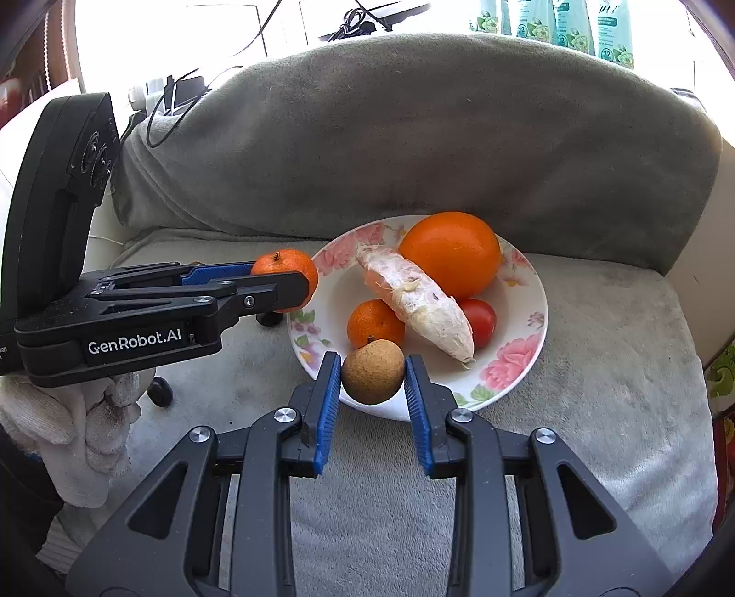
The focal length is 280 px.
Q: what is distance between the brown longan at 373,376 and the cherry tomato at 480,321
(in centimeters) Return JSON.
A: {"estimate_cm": 9}
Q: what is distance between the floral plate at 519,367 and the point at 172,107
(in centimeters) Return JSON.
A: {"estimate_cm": 43}
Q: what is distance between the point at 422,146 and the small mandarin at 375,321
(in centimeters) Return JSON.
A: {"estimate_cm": 14}
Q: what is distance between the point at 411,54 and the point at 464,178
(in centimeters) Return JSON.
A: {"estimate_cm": 11}
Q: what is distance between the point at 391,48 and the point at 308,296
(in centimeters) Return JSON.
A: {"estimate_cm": 18}
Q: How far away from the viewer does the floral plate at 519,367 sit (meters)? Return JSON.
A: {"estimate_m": 0.14}
